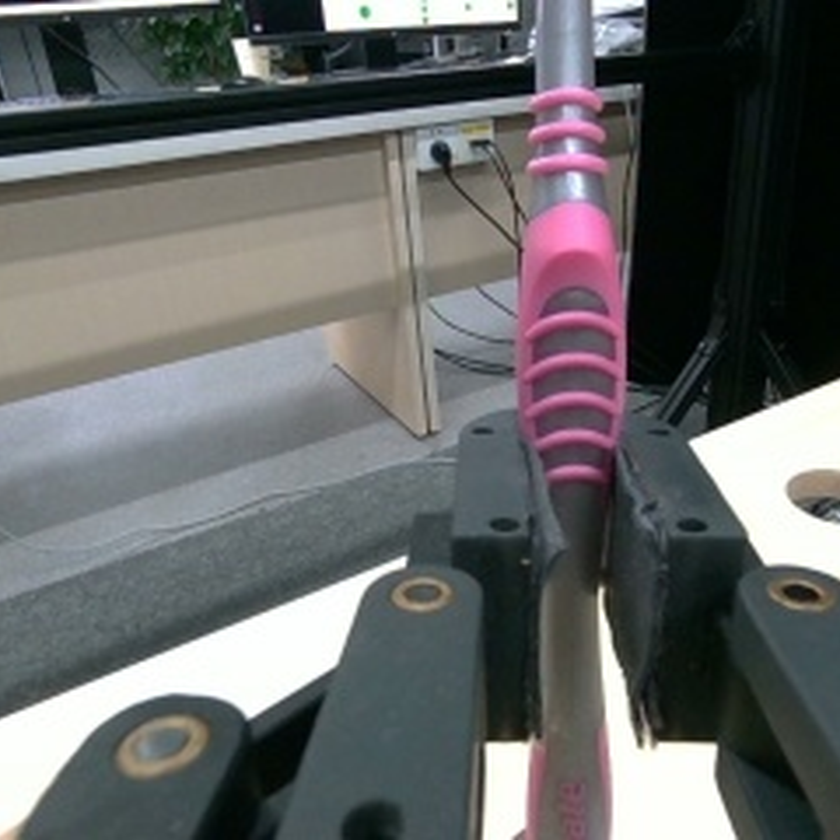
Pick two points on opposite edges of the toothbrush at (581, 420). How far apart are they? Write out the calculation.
Actual span ≈ 1.2 cm
Endpoints: (523, 420), (621, 420)
Span in pixels = 621 − 523 = 98 px
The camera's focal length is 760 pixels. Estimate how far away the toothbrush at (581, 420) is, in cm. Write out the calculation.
Distance = focal length × actual span / span in pixels = 760 × 1.2 / 98 = 9.3 cm
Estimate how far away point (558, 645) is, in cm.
9.1
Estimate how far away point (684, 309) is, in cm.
142.9
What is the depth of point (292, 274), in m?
1.415
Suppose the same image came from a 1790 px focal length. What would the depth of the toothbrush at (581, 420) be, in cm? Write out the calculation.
Distance = focal length × actual span / span in pixels = 1790 × 1.2 / 98 = 21.9 cm
